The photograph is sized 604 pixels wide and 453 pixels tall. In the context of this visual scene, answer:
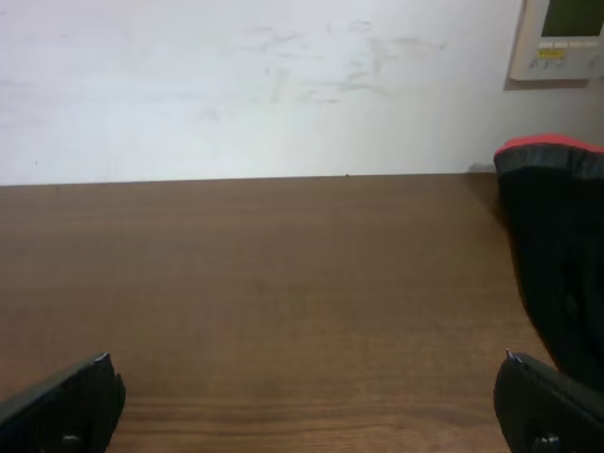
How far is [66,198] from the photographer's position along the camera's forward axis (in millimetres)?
571

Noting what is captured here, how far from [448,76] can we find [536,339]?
1.248 feet

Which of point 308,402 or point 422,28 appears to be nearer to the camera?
point 308,402

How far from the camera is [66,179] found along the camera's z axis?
61.0 cm

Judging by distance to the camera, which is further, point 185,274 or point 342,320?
point 185,274

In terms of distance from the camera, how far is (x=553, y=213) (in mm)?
455

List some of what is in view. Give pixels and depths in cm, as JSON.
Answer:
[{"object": "pale wall panel", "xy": [593, 37], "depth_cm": 53.1}]

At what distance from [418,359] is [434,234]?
198 millimetres

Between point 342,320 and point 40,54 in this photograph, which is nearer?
point 342,320

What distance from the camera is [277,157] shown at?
0.61 metres

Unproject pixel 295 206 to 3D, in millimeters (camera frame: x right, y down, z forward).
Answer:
(-9, -26, 540)

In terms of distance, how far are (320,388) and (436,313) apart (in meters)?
0.13

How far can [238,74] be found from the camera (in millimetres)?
548

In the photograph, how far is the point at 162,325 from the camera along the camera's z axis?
0.35 meters

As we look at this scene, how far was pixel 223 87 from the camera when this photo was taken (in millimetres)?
556

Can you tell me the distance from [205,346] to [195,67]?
0.38m

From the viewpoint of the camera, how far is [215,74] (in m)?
0.55

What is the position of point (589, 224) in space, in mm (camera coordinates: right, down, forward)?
(308, -2, 430)
